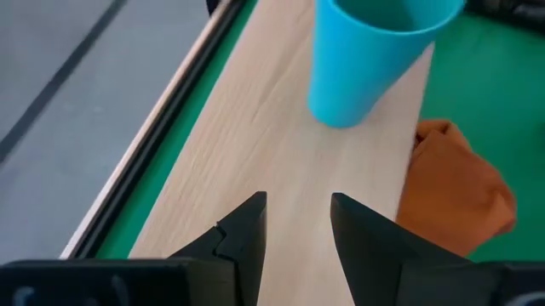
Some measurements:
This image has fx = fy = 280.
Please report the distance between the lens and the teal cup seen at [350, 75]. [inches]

The camera is 7.2 in from the teal cup seen at [350, 75].

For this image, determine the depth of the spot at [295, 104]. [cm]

26.7 cm, roughly.

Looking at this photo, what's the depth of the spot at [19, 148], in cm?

Somewhere near 124.0 cm.

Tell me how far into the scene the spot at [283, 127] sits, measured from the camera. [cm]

The camera is 26.0 cm from the spot at [283, 127].

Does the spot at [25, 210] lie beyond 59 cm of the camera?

Yes.

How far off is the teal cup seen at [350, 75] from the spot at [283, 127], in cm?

9.2 cm

